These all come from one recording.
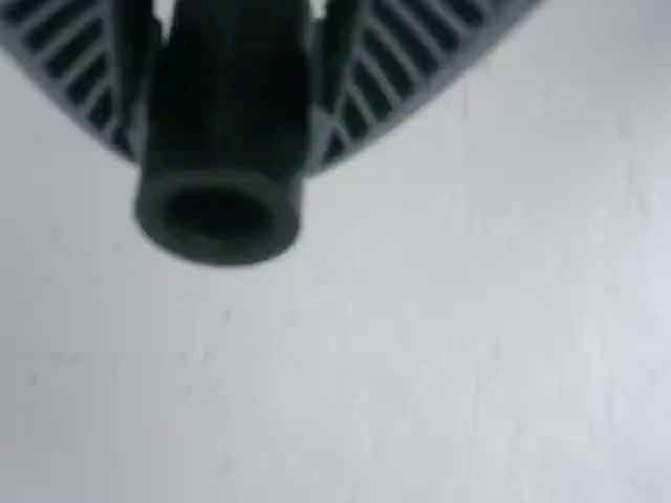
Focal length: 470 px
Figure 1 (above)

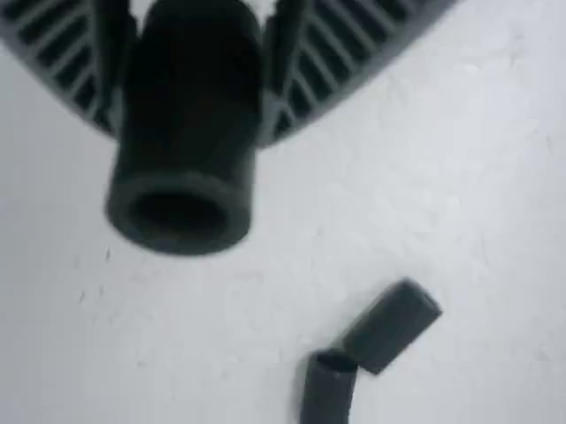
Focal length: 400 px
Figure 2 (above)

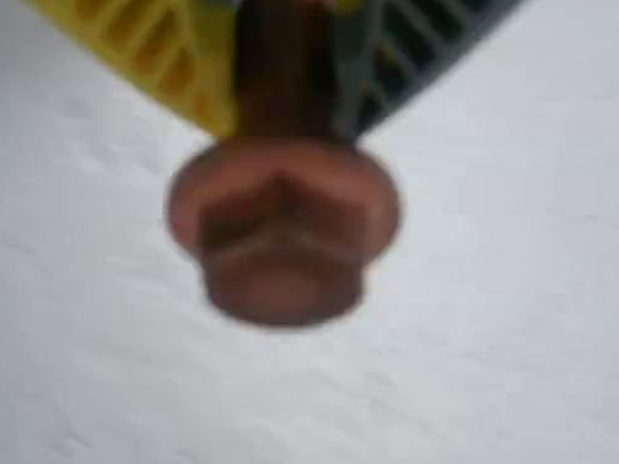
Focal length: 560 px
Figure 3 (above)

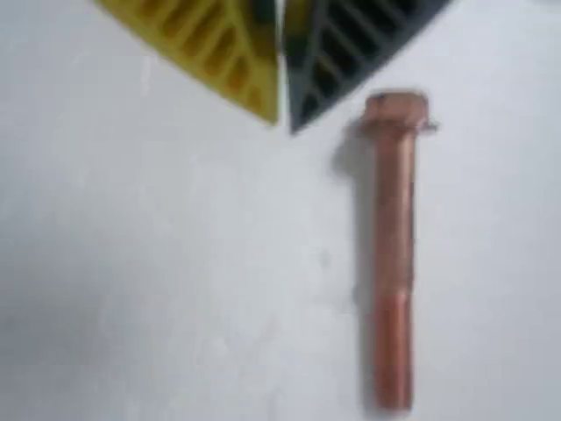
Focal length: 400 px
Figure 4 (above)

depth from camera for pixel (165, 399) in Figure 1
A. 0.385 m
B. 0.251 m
B. 0.251 m

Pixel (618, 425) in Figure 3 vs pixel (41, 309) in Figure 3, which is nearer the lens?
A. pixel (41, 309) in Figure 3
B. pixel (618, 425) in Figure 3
B. pixel (618, 425) in Figure 3

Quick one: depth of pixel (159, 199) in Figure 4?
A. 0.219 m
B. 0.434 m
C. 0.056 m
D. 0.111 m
A. 0.219 m

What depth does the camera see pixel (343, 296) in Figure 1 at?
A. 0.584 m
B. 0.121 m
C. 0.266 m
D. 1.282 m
C. 0.266 m

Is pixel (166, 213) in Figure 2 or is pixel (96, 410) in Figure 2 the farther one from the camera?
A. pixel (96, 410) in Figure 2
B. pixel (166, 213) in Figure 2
A. pixel (96, 410) in Figure 2

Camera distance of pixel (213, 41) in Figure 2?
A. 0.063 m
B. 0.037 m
A. 0.063 m

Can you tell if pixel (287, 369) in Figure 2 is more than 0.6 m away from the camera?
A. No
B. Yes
A. No

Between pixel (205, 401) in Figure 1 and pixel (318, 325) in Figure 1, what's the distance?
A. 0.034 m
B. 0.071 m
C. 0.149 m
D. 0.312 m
B. 0.071 m

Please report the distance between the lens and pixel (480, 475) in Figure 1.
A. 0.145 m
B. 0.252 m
B. 0.252 m

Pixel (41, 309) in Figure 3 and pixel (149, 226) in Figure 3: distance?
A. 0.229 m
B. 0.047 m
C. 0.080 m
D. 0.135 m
C. 0.080 m

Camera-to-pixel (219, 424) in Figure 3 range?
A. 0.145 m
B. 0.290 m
B. 0.290 m

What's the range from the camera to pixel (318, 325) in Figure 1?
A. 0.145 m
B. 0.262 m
B. 0.262 m

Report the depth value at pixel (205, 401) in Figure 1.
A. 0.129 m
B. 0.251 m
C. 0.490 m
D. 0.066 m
B. 0.251 m

